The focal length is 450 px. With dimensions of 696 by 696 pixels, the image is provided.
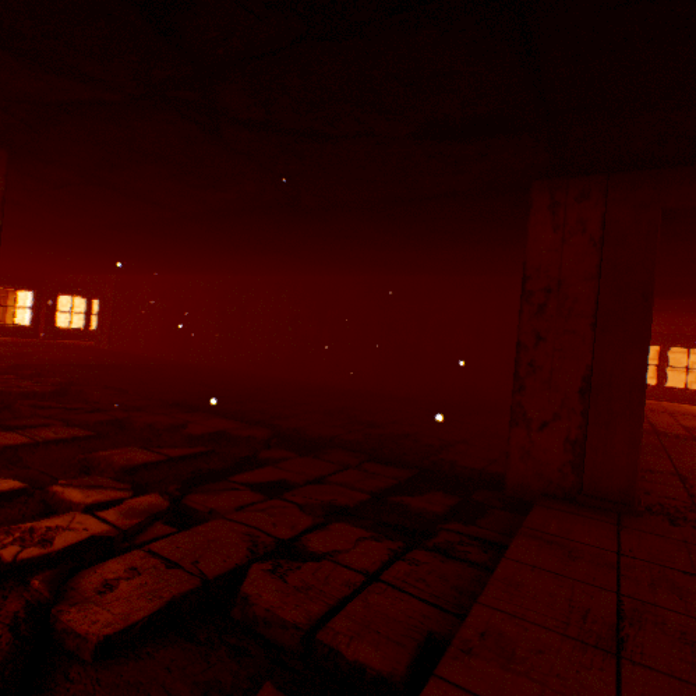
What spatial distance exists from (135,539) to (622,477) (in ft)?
11.3

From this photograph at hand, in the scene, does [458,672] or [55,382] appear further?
[55,382]

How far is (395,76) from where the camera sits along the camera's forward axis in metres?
2.50

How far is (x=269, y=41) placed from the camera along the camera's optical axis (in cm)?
233

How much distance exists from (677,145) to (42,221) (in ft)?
29.2

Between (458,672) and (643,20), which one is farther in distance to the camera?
(643,20)

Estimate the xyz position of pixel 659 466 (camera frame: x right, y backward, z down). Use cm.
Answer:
(356, -519, 135)

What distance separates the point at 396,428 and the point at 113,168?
4520 millimetres

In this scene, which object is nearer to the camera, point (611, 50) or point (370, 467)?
point (611, 50)

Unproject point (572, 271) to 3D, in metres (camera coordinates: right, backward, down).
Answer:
(1.86, -3.71, -0.65)

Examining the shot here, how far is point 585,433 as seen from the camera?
364 centimetres

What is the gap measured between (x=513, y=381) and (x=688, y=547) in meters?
1.59

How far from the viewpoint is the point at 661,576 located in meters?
2.46

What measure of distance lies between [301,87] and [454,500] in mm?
3211

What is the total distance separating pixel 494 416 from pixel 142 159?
21.9ft

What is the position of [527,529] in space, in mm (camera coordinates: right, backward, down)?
(1166, -2947, 1171)

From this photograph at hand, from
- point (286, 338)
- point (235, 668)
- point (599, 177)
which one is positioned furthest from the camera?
point (286, 338)

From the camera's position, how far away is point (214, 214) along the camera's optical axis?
20.4 ft

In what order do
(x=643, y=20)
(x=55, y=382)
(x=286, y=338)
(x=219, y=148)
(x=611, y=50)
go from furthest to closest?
(x=286, y=338), (x=55, y=382), (x=219, y=148), (x=611, y=50), (x=643, y=20)

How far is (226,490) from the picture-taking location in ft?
11.1

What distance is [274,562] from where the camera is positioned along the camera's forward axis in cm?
236

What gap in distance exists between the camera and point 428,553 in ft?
8.79

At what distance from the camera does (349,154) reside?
359 centimetres
